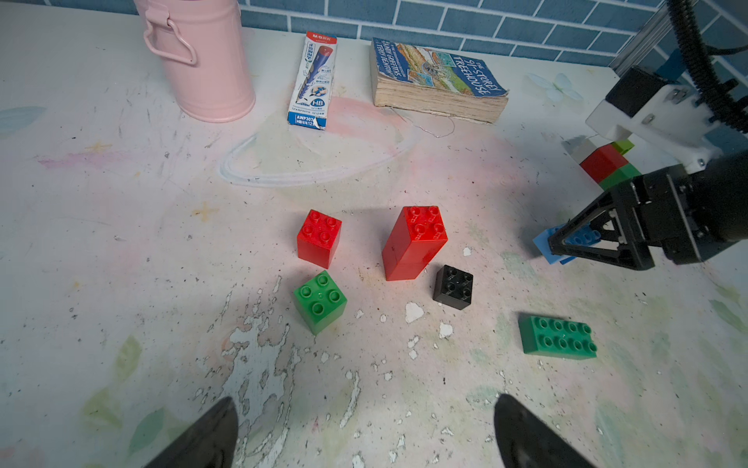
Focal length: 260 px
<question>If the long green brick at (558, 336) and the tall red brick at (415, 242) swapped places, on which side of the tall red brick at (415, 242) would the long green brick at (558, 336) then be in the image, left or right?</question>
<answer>Left.</answer>
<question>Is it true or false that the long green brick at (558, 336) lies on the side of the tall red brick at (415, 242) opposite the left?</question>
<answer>True.</answer>
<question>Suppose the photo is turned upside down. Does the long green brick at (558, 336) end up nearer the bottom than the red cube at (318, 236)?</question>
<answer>No.</answer>
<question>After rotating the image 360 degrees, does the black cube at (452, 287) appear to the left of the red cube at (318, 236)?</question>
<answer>No.</answer>
